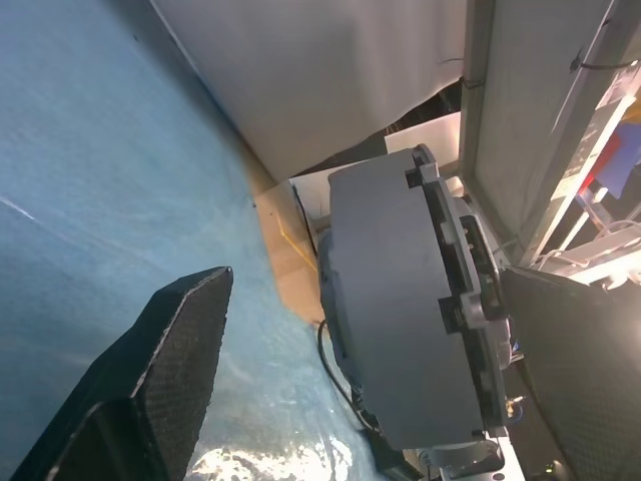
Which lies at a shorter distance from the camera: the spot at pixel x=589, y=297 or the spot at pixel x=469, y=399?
The spot at pixel x=589, y=297.
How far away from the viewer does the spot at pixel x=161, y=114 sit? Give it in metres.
Around 0.388 m.
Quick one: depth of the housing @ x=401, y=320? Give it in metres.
Around 0.098 m.
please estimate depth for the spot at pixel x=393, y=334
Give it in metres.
Around 0.099 m.
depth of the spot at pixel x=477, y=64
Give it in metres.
Around 0.639 m.
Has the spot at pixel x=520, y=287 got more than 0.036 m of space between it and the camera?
Yep.
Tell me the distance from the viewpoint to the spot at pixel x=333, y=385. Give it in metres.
Around 0.565 m.
